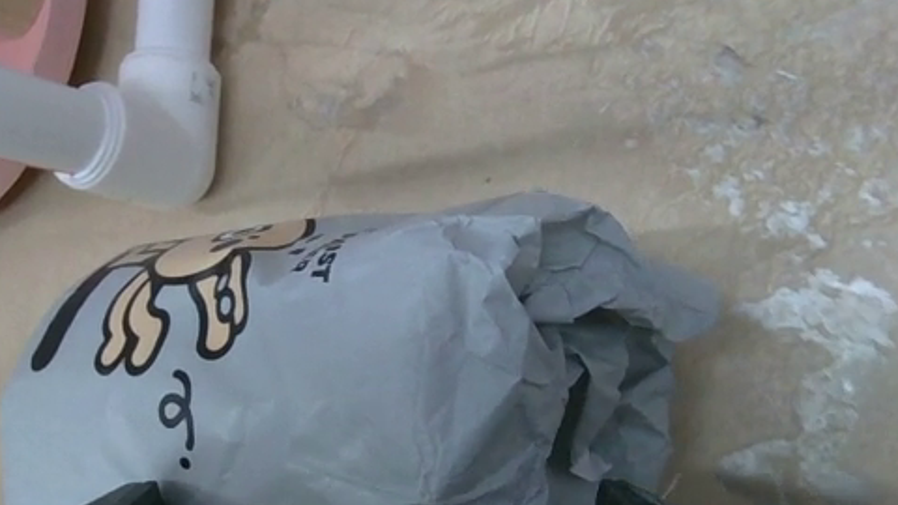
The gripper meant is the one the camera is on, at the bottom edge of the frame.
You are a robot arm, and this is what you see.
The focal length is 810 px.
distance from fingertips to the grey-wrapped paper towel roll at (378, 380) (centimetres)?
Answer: 3.5
